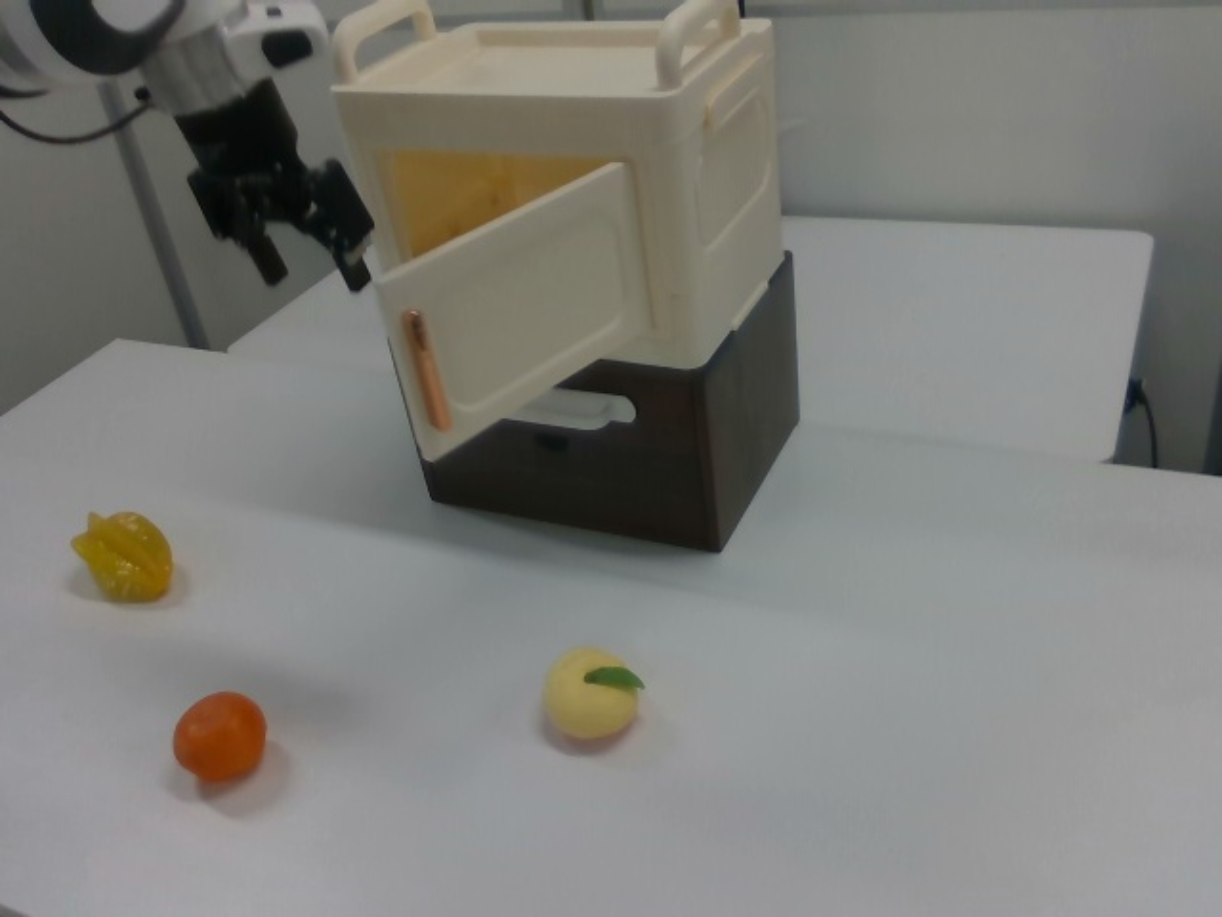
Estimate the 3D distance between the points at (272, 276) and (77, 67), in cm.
28.0
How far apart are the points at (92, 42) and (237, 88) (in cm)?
12.6
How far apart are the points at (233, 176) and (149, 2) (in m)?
0.15
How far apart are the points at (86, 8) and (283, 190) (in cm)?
20.8
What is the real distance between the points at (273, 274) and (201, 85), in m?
0.20
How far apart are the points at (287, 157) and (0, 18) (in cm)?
21.4
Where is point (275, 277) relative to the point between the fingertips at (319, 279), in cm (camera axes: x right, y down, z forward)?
-4.1, -0.4, 1.8
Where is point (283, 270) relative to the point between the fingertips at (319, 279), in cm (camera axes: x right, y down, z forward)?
-3.6, -1.2, 2.4
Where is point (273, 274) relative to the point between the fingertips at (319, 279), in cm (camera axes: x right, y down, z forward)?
-4.1, -0.7, 1.5
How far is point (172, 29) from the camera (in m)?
0.76
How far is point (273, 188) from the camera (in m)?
0.86
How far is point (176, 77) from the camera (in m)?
0.78
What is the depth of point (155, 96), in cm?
79.9
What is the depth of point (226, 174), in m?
0.83
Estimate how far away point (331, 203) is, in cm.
84.2
